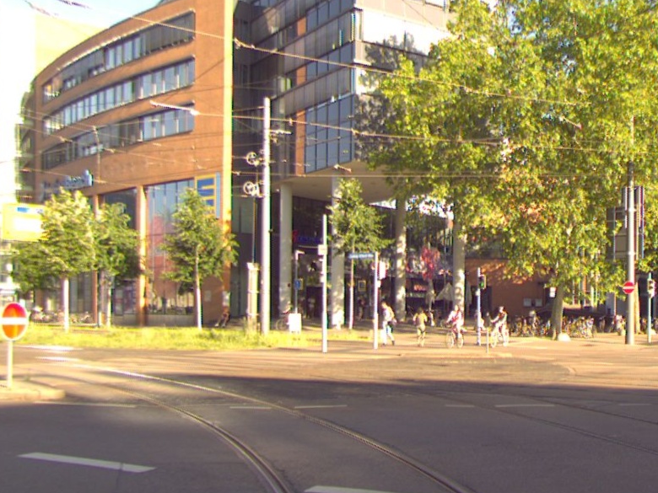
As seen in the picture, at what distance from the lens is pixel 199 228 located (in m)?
50.2

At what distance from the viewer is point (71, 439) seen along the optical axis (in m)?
8.94

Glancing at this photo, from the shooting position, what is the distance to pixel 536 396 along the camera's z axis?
44.0 feet

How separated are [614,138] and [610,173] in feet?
34.2

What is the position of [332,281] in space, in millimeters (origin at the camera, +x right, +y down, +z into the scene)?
(339, 2122, 53104)

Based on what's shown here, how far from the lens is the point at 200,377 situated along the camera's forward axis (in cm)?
1719

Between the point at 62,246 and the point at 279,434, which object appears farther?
the point at 62,246

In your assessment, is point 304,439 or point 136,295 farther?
point 136,295

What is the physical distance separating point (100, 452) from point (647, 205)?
4119 centimetres

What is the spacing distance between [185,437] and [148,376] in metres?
8.27

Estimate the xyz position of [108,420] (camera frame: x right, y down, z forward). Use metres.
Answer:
(-2.63, 2.04, 10.60)

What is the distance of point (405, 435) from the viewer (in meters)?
9.42

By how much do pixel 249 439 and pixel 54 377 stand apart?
839 centimetres

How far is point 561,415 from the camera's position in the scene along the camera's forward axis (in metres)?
11.1

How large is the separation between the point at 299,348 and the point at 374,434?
18.3m

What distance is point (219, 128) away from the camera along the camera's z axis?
6064 centimetres

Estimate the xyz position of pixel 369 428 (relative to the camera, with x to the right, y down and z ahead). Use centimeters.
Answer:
(51, 213, 1014)

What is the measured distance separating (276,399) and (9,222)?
45557 millimetres

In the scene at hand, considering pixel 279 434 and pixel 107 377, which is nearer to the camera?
pixel 279 434

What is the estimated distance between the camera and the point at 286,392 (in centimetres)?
1438

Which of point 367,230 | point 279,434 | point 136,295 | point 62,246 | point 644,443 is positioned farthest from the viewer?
point 136,295

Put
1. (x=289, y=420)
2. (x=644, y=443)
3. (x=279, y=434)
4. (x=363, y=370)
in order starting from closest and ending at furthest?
(x=644, y=443)
(x=279, y=434)
(x=289, y=420)
(x=363, y=370)

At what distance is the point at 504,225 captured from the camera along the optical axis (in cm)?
4151
